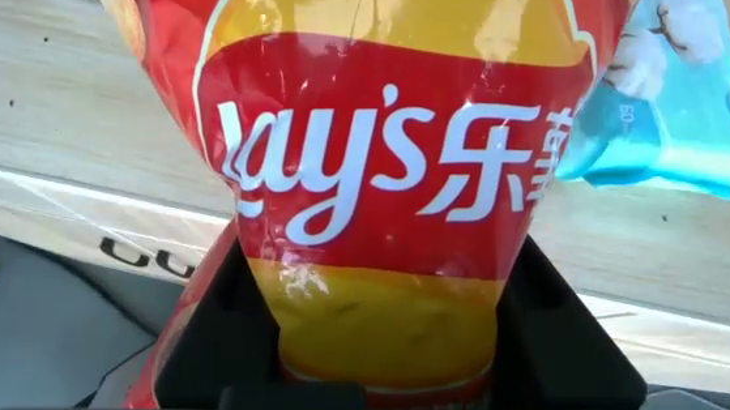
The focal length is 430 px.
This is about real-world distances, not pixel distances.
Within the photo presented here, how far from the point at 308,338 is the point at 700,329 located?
0.35 meters

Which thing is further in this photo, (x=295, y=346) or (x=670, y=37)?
(x=670, y=37)

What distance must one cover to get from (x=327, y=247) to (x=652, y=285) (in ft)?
1.07

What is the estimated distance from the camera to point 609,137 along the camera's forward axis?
0.27 meters

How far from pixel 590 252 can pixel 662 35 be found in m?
0.15

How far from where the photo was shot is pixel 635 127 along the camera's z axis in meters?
0.27

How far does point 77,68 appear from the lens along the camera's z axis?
313 mm

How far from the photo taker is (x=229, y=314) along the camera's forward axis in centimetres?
7.9

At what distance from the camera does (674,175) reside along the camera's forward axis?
0.943 feet

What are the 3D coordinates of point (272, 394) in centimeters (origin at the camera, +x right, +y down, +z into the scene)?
(-1.3, 2.7, 6.1)

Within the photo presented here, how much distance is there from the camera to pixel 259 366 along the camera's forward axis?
0.07 m

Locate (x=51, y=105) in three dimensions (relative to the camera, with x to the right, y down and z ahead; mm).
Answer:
(-232, -74, 304)

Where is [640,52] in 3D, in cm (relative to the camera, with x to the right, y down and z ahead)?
(18.0, -10.0, 28.4)

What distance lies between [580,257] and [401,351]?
0.916 ft

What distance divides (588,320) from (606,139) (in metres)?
0.23

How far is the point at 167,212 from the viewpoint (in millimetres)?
293

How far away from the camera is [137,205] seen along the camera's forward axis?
29.2 cm

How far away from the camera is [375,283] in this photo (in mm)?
69

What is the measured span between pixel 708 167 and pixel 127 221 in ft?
1.35

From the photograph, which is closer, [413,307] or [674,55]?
[413,307]
